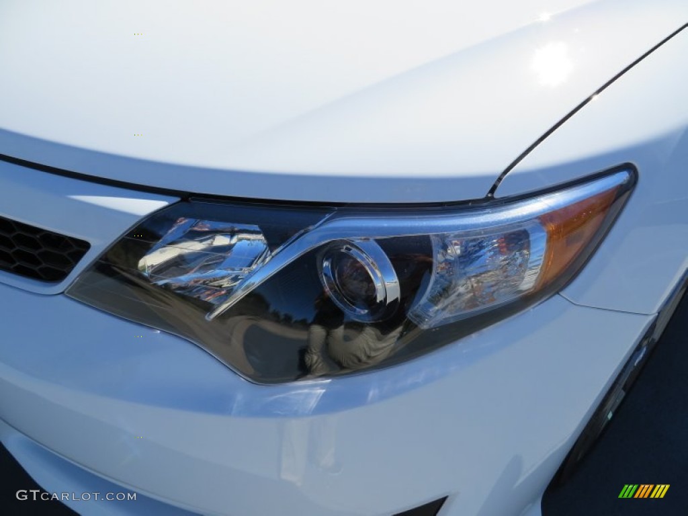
The headlight assembly appears at a camera distance of 4 feet.
